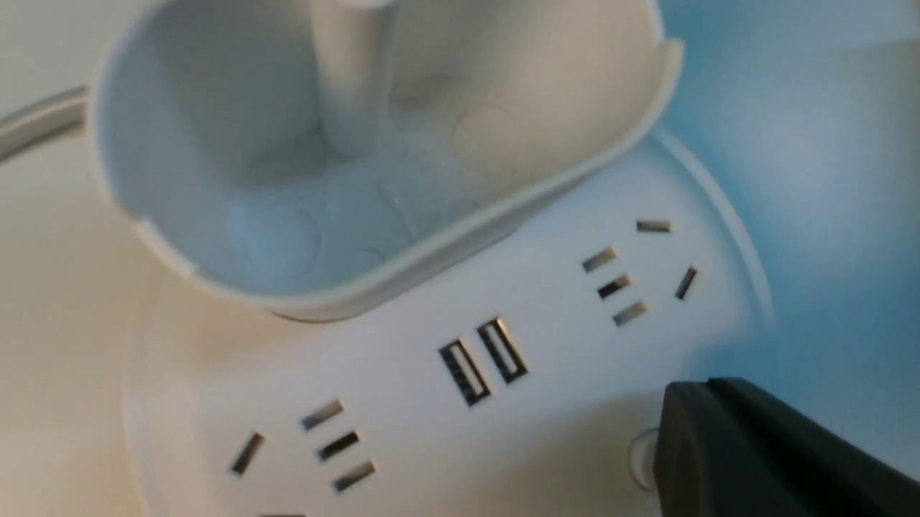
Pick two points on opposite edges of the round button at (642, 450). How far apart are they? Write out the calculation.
Actual span ≈ 1.1 cm
Edge pixels: (641, 488), (644, 430)
Span in the image = √((644 − 641)² + (488 − 430)²) = 58 px
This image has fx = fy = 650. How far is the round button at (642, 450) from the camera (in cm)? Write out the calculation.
Distance from the camera = focal length × actual span ÷ span in the image = 650 × 1.1 ÷ 58 = 12.3 cm
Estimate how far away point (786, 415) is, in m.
0.099
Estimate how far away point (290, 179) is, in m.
0.125
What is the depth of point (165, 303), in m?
0.116
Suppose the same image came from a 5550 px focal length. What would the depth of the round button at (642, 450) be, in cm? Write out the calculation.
Distance from the camera = focal length × actual span ÷ span in the image = 5550 × 1.1 ÷ 58 = 105.3 cm
